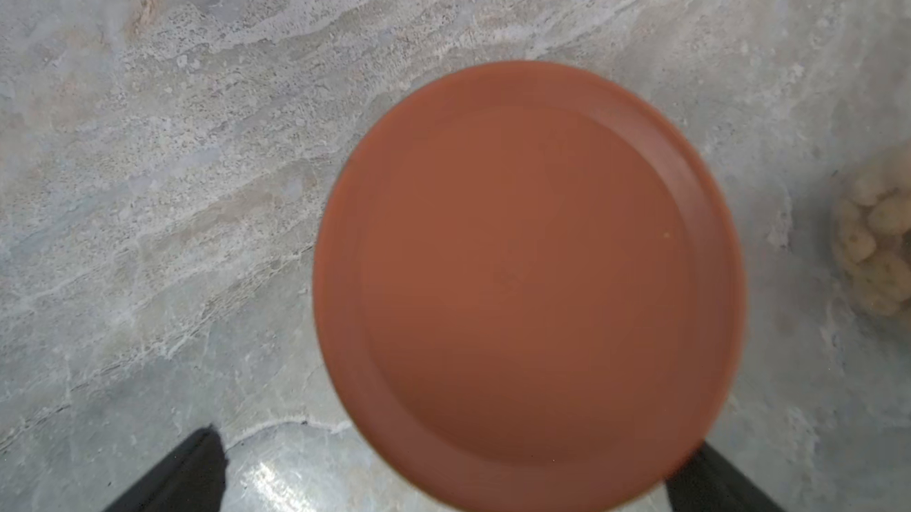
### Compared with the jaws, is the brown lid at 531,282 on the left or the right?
Right, I think.

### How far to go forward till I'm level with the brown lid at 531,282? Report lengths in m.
0.011 m forward.

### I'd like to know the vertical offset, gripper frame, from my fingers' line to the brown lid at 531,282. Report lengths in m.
Nudge it 0.033 m up.

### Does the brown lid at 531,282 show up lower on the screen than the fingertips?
No.

